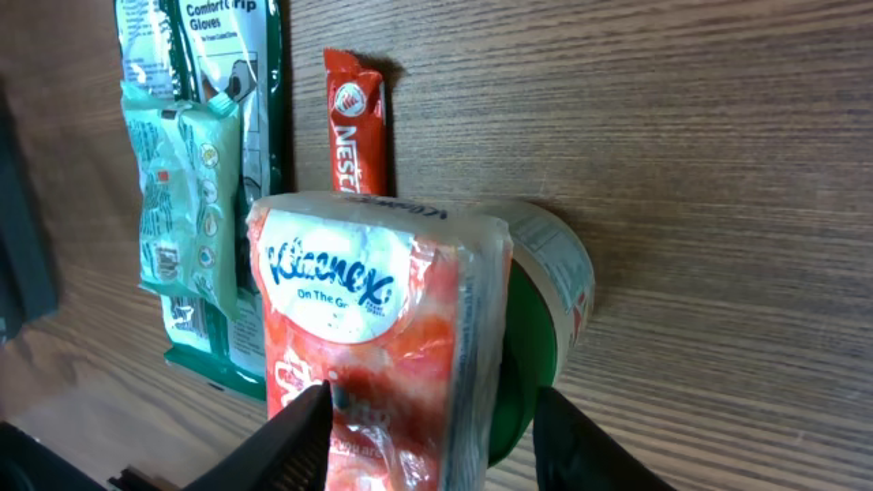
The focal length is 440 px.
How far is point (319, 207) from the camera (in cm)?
9.2
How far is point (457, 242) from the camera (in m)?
0.078
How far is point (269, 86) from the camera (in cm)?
22.0
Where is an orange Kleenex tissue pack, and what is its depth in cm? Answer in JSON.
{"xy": [379, 270], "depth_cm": 8.2}
